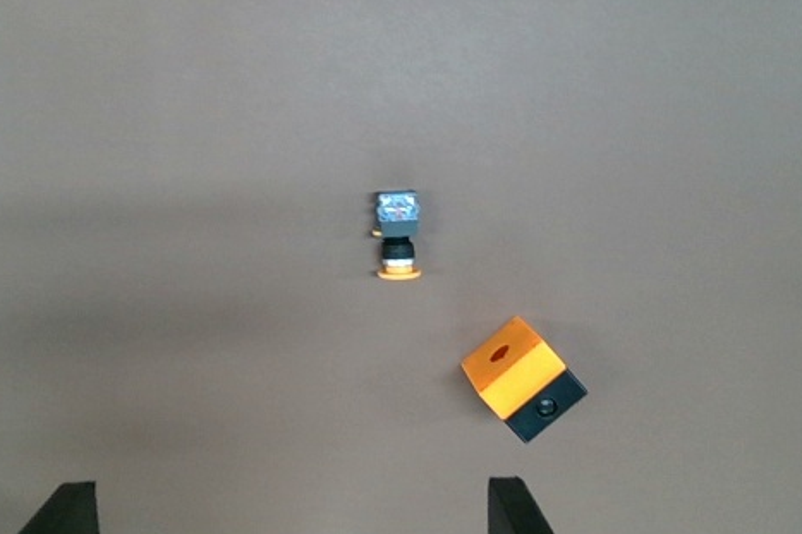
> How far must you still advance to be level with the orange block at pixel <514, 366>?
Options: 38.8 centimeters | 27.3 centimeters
38.8 centimeters
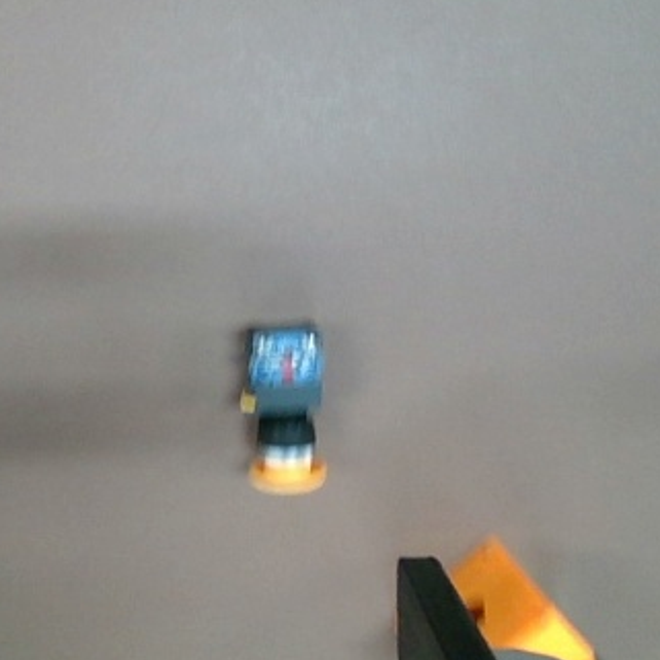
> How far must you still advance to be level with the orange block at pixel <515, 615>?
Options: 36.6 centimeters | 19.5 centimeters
19.5 centimeters
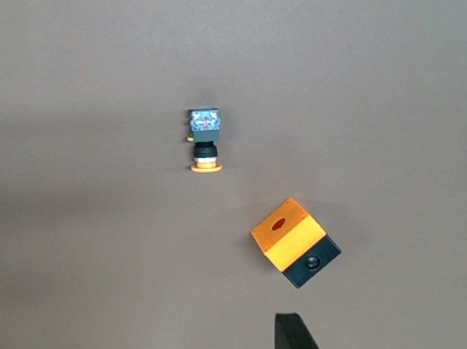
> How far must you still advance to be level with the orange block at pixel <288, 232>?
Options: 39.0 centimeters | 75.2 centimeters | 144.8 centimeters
39.0 centimeters
